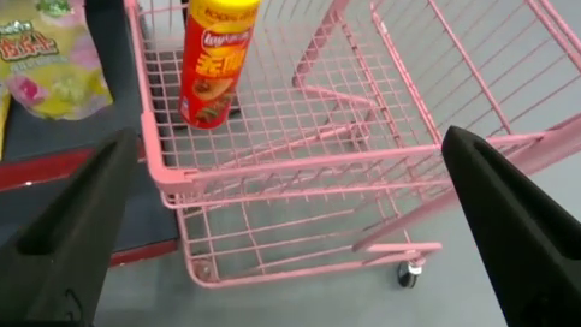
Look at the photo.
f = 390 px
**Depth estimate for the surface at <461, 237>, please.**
Maybe 1.157m.

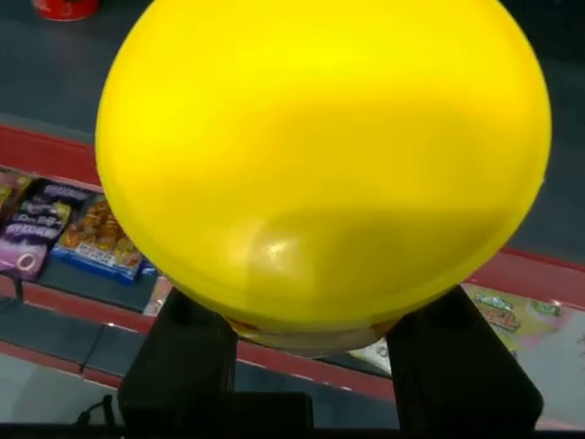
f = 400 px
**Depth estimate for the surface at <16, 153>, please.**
Maybe 0.341m.

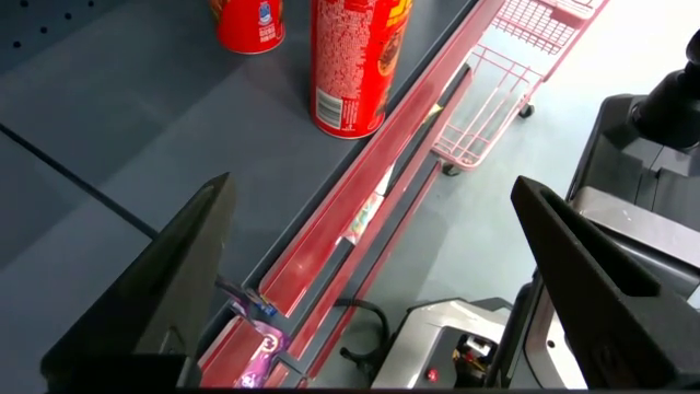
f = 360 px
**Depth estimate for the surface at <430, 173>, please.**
Maybe 1.344m.

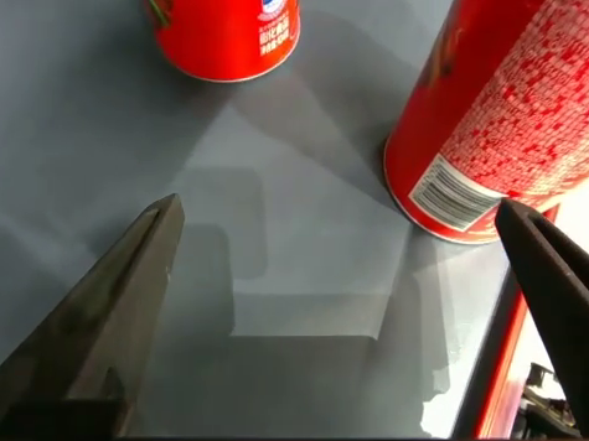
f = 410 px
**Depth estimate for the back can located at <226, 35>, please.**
Maybe 0.162m.

